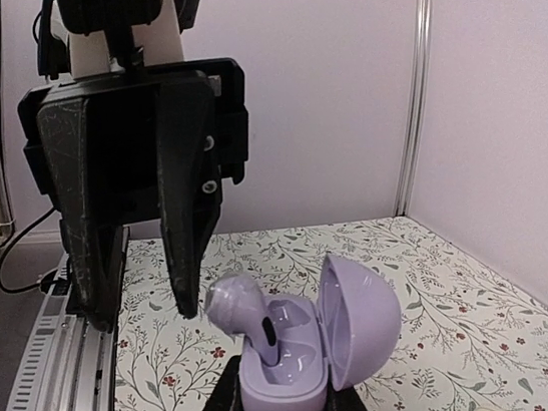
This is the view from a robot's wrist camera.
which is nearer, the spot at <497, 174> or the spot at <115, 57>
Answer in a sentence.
In the comparison between the spot at <497, 174> and the spot at <115, 57>, the closer to the camera is the spot at <115, 57>.
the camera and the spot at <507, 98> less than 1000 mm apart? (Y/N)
Y.
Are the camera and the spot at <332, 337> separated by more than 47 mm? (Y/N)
Y.
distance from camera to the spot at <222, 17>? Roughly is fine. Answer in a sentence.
Looking through the camera, the spot at <222, 17> is about 630 mm away.
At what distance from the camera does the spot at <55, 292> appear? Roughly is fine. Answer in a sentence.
From the lens, the spot at <55, 292> is about 473 mm away.
